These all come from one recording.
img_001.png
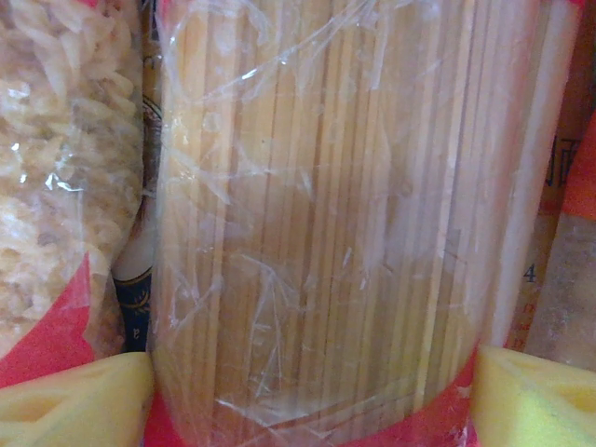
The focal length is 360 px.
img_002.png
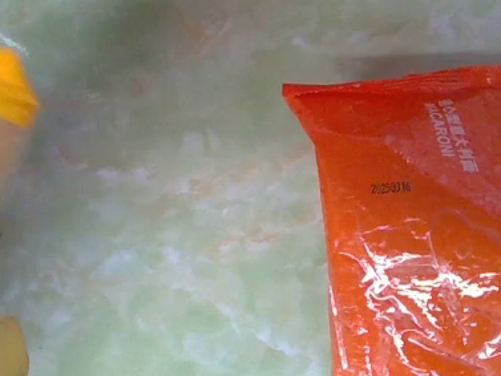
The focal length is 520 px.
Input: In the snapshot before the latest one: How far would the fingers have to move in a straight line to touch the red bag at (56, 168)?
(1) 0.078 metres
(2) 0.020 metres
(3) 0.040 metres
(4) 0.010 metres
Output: 1
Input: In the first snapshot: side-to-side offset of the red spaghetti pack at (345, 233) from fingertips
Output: Right 0.008 metres
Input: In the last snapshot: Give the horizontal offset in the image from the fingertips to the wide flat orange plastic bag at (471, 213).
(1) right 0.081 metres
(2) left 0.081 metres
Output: 1
